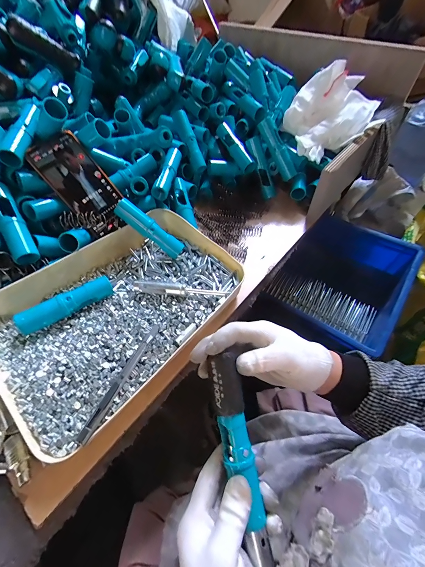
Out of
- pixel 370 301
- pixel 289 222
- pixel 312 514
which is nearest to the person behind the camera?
pixel 312 514

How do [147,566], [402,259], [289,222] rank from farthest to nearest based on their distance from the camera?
1. [402,259]
2. [289,222]
3. [147,566]

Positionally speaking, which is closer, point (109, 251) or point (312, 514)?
point (312, 514)

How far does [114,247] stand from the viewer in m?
0.425

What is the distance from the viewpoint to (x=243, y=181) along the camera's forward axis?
0.538 meters

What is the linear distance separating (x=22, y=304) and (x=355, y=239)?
2.375ft

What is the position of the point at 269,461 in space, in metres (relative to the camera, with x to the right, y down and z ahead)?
(0.094, 0.294, 0.416)

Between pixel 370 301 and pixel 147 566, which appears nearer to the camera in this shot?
pixel 147 566

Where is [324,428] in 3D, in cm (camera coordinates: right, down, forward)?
(18.2, 23.5, 41.0)

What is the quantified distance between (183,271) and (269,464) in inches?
13.57

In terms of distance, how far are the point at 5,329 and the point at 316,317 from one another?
2.069 feet

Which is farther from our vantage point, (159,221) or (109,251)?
(159,221)

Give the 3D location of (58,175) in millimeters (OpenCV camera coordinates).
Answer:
(-231, -161, 377)

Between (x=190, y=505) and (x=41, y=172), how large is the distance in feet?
1.503

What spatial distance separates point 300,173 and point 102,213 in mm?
396

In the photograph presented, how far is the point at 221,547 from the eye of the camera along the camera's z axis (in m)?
0.207

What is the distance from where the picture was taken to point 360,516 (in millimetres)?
197

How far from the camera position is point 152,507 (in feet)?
1.343

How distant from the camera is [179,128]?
509mm

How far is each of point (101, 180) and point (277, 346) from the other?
366mm

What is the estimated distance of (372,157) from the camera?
55.7cm

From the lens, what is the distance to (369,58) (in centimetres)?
57.5

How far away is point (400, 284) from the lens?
0.603 m
